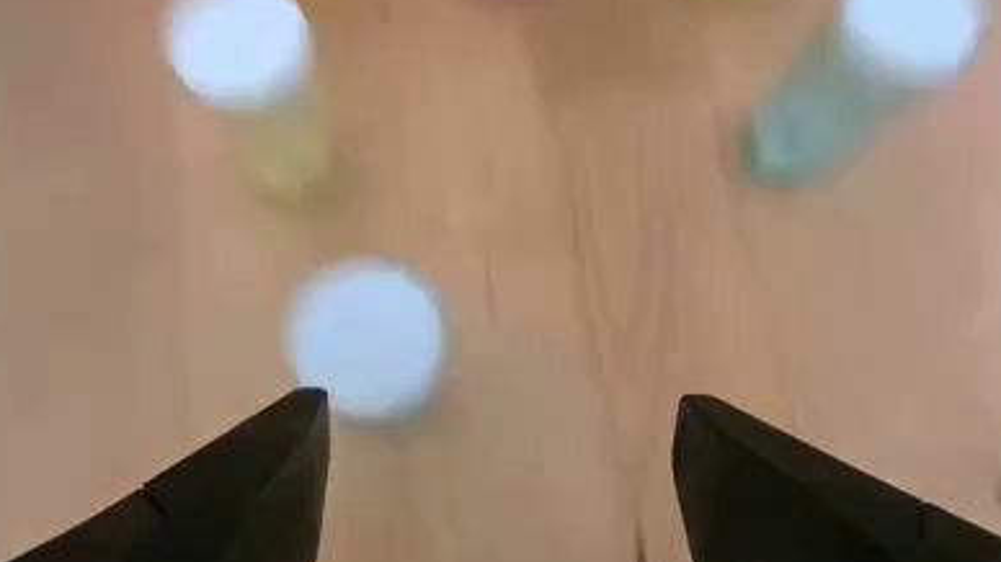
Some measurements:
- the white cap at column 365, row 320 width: 1.0 inches
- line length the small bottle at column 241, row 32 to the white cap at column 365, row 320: 2.3 inches
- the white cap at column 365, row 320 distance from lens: 5.4 inches
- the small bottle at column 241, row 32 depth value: 5.9 inches
